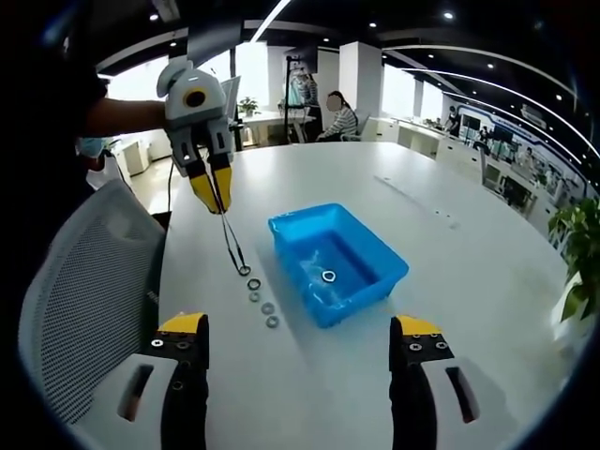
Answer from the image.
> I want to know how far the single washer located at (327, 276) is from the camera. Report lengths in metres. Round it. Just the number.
0.26
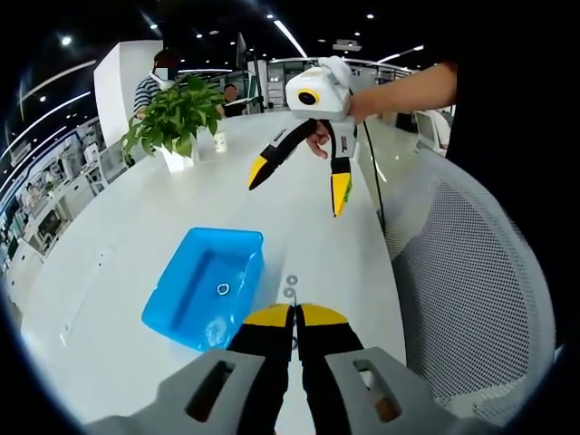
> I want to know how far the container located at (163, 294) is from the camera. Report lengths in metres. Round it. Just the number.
0.19
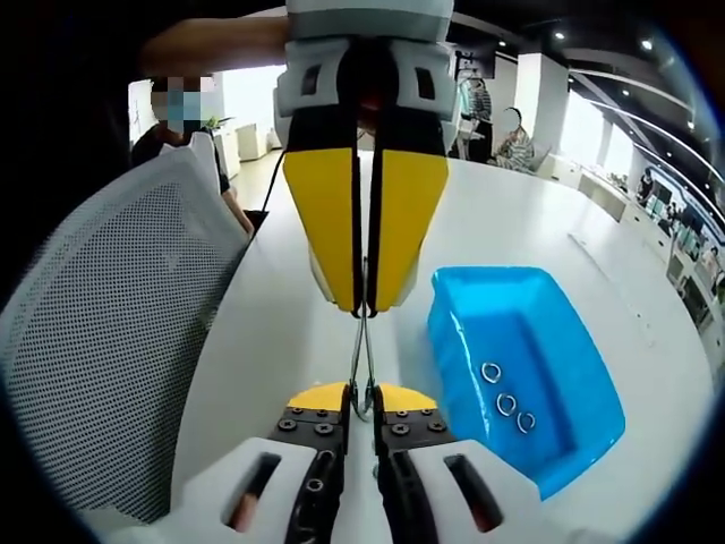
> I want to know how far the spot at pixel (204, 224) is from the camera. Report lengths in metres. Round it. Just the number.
0.23
